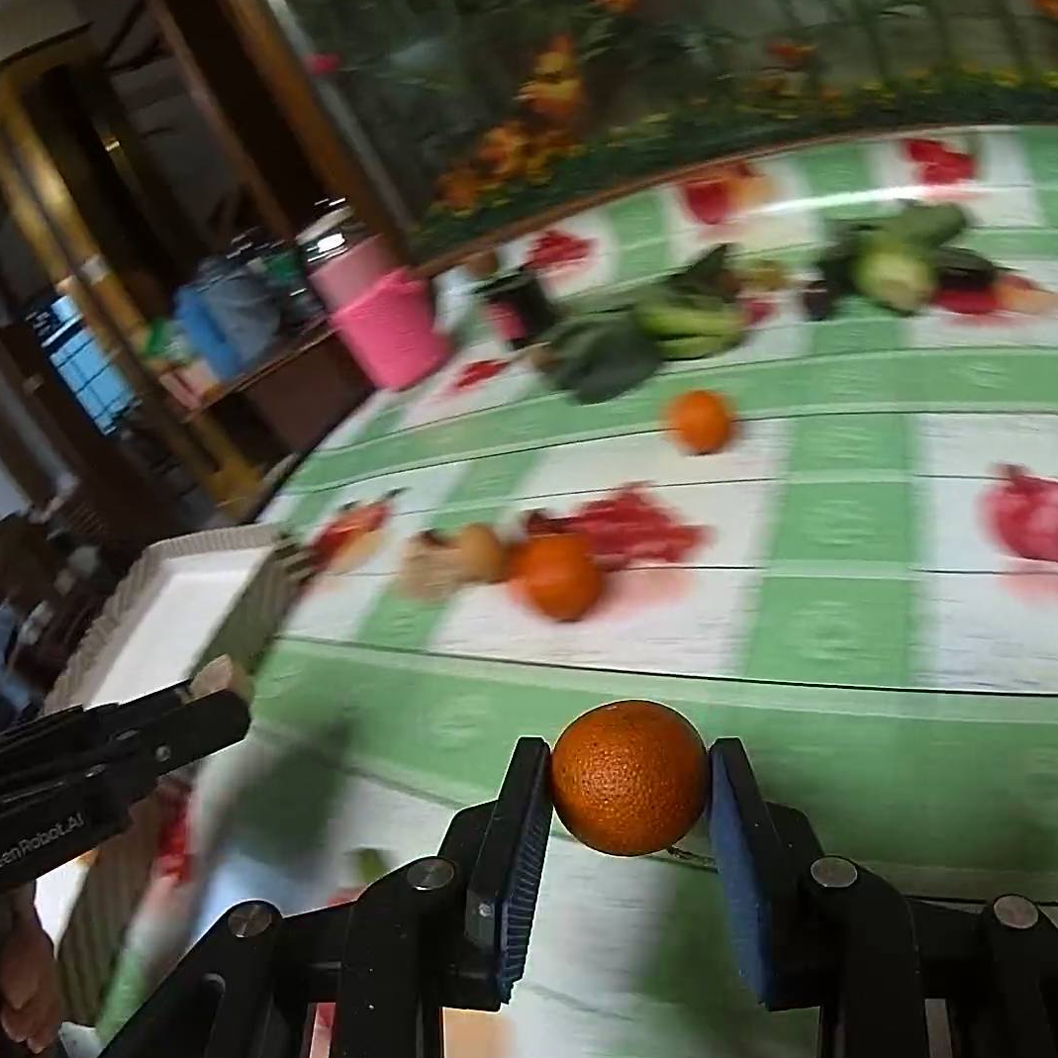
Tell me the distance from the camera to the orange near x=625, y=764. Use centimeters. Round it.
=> 10 centimetres
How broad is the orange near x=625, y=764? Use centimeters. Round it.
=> 3 centimetres
